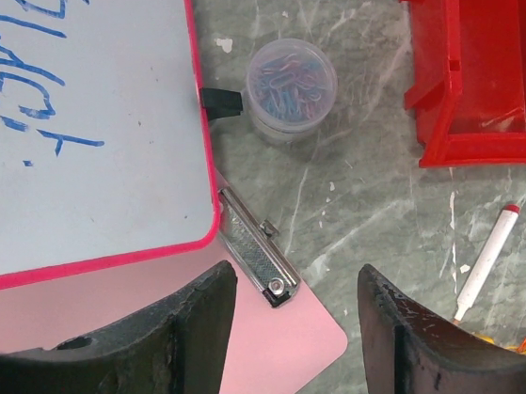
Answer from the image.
Question: From the wrist camera's view, which side of the white marker at (491, 247) faces toward the gripper: left or right? Return JSON.
Answer: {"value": "left"}

Question: If this photo were printed on thin paper and viewed from the printed side, on which side would the red plastic bin at (508, 96) be: right or left? Return JSON.
Answer: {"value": "right"}

